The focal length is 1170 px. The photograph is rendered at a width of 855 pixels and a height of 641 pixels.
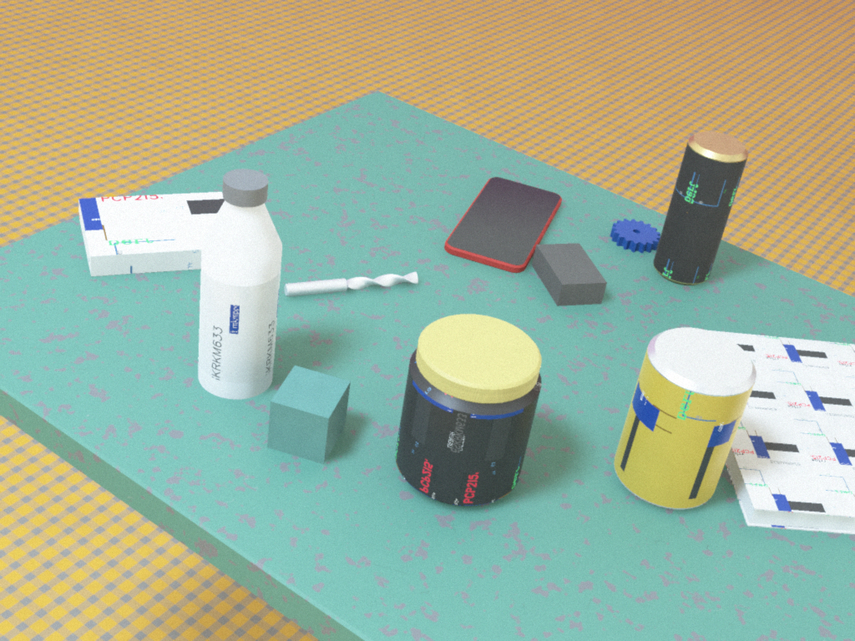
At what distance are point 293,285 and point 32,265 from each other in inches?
8.43

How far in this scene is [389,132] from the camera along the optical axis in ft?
4.111

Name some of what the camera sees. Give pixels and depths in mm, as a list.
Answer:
- jar [468, 409]: 741 mm
- box [146, 231]: 986 mm

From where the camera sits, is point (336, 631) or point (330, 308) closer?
point (336, 631)

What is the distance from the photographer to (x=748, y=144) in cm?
288.7

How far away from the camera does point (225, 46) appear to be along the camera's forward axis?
9.686 feet

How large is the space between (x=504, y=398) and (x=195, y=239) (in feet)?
1.196

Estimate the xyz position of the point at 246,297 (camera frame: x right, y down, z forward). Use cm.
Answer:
(-12.4, -1.6, 80.4)

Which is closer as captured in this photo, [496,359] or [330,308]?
[496,359]

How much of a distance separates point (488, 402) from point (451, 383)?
27mm

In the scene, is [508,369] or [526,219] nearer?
[508,369]

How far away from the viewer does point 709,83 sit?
318.6cm

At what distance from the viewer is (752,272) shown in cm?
111.0

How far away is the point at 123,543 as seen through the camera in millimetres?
1548

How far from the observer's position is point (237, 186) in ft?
2.535

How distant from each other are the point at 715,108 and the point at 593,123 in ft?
1.300

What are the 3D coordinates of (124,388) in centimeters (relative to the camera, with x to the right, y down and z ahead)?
(-21.9, 4.9, 84.7)

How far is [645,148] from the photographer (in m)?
2.789
